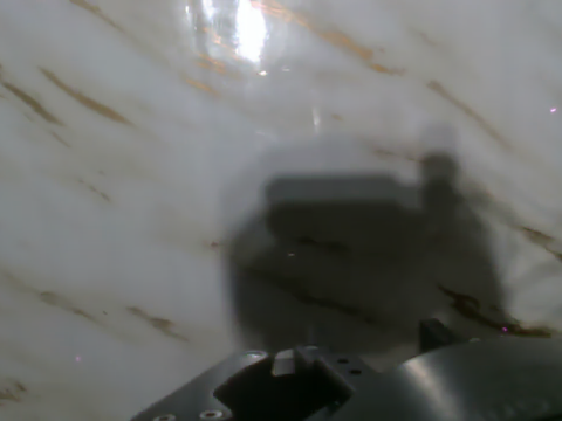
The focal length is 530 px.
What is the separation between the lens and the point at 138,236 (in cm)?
42.0

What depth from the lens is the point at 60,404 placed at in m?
0.451

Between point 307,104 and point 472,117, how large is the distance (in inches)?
5.07

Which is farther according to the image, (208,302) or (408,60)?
(208,302)

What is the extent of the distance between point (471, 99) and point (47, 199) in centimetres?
33.5

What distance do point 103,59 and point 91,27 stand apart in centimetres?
2.3

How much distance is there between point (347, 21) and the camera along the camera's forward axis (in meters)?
0.393

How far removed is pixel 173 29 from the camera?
389 millimetres

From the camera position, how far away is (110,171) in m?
0.408

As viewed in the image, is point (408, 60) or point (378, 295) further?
point (378, 295)

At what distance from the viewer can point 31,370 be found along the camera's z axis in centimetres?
44.3

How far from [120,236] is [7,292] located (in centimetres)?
10.2

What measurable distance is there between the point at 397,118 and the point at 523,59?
0.343ft

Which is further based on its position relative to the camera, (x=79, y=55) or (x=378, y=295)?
(x=378, y=295)

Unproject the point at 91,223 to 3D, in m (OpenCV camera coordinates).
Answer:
(-0.148, 0.011, 0.416)

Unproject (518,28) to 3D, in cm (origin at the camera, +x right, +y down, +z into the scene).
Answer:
(17.8, -13.7, 40.0)

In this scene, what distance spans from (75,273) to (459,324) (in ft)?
1.046

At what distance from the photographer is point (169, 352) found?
443 mm

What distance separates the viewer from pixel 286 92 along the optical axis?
1.318 ft

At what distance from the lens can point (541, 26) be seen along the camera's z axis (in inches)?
15.75

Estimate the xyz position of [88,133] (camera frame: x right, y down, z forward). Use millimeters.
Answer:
(-145, -58, 401)
